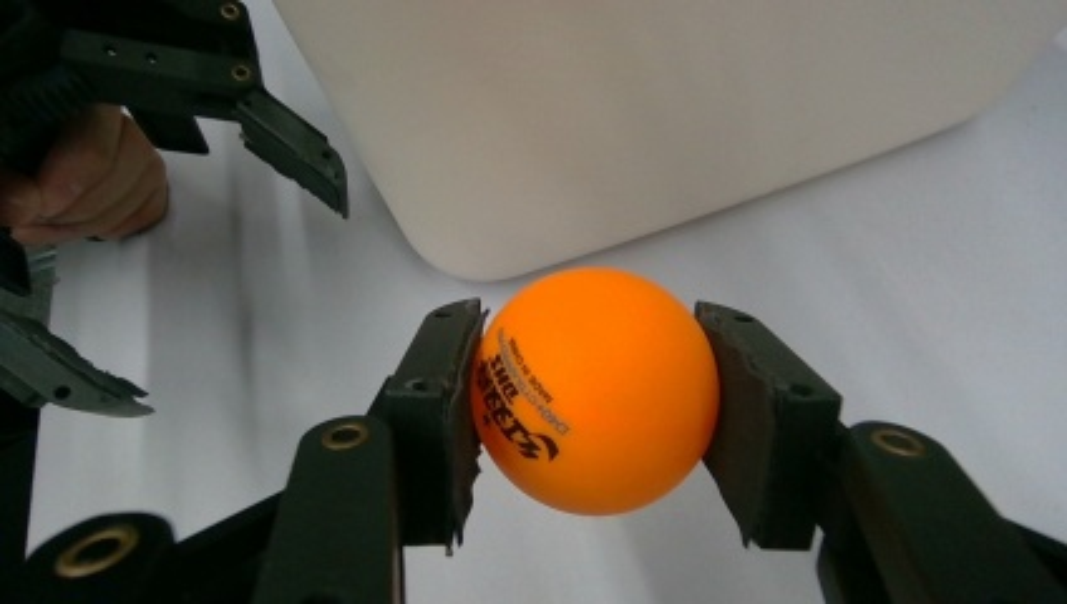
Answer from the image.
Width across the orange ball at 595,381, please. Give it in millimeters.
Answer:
32 mm
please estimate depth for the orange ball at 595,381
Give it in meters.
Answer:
0.062 m
